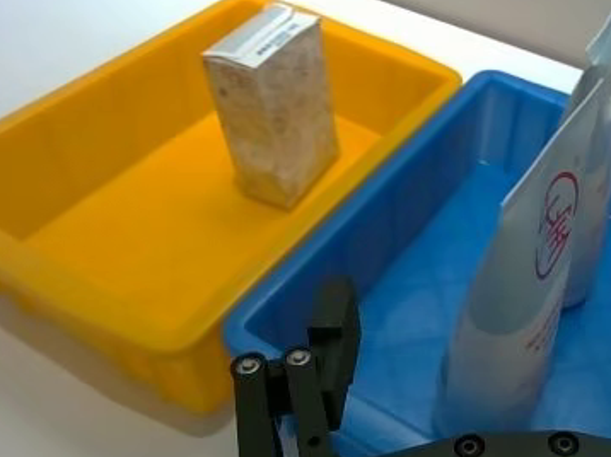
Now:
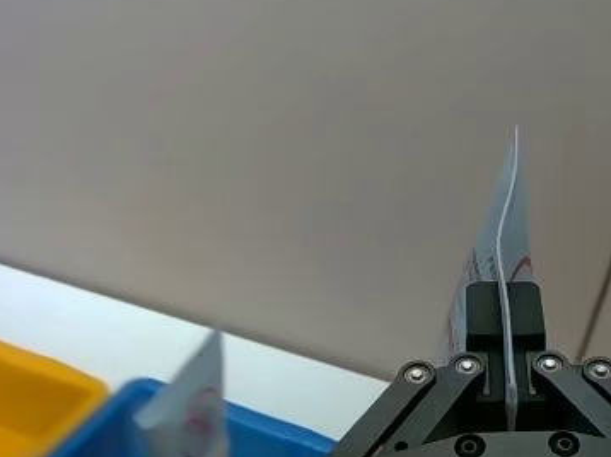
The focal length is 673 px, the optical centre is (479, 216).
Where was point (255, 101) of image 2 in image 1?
out of view
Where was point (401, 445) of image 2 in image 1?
on the gripper
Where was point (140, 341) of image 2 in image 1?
[457, 54]
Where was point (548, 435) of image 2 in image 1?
on the gripper
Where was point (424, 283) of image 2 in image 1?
out of view
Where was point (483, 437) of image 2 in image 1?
on the gripper
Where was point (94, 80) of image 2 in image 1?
out of view
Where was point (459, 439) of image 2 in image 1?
on the gripper
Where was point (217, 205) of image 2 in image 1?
out of view
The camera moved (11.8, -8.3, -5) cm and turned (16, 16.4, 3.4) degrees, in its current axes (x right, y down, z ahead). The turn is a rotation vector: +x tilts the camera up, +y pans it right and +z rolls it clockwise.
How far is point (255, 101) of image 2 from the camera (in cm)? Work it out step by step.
Match in image 1: out of view, so can't triangulate
Depth by eye ≈ 51.4 cm
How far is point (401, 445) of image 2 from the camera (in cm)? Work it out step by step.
Match in image 1: it moves with the camera, so can't triangulate
Depth by eye ≈ 13.4 cm
